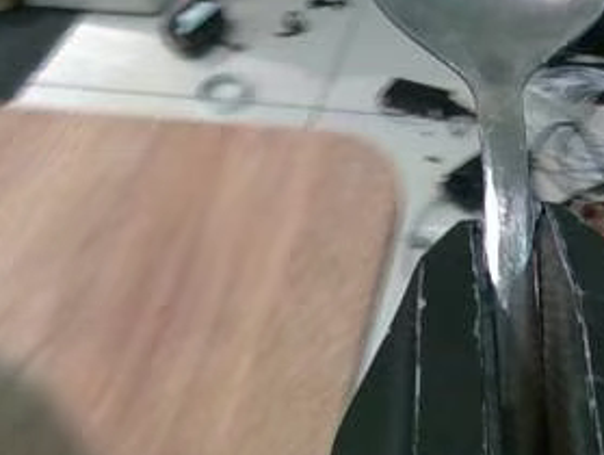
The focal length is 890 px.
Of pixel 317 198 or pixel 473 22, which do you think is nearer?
pixel 473 22

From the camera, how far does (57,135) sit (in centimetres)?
34.0

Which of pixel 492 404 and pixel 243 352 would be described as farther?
pixel 243 352

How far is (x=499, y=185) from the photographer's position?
10.6cm

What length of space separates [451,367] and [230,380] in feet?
0.61

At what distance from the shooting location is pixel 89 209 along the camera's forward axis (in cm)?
31.4

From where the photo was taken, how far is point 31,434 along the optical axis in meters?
0.26

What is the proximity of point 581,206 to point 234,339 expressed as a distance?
886 mm

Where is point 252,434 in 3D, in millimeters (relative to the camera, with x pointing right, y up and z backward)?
(-12, -54, -247)

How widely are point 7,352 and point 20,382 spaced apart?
1.3 cm

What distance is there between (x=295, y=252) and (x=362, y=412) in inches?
8.17

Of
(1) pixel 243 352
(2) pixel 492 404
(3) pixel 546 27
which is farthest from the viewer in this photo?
(1) pixel 243 352

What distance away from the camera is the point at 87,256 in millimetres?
300

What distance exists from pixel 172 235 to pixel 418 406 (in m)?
0.23

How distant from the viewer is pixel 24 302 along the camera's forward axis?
29.2 cm

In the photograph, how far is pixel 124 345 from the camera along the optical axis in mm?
274

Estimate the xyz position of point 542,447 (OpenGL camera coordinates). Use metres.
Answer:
(0.022, -0.020, -0.081)

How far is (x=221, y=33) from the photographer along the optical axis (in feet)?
4.66

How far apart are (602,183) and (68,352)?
3.067ft

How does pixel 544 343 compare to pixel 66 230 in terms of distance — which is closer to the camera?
pixel 544 343

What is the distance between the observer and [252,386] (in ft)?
0.84

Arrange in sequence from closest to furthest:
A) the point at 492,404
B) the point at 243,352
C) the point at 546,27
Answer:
the point at 492,404 < the point at 546,27 < the point at 243,352

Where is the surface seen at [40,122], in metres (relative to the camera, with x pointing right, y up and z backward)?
(-0.097, 0.040, -0.345)
